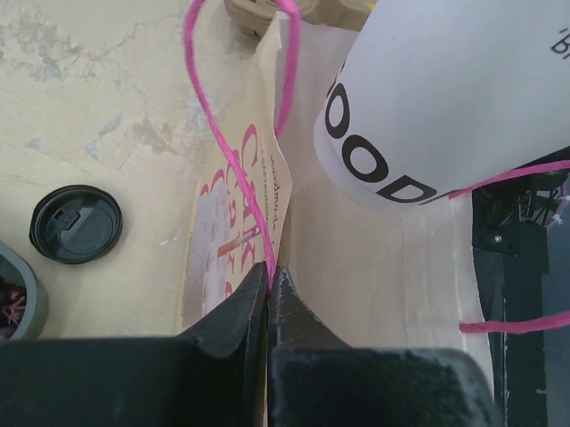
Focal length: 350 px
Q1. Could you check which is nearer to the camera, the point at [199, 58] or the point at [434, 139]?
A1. the point at [434, 139]

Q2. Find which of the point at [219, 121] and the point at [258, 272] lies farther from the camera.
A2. the point at [219, 121]

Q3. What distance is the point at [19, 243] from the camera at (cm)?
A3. roughly 39.4 centimeters

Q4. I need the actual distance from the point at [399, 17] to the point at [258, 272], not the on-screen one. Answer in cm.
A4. roughly 9.3 centimeters

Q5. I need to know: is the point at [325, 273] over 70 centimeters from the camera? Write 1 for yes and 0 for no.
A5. 0

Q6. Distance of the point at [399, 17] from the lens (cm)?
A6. roughly 9.0 centimeters

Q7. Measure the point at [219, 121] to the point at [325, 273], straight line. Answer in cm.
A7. roughly 25.1 centimeters

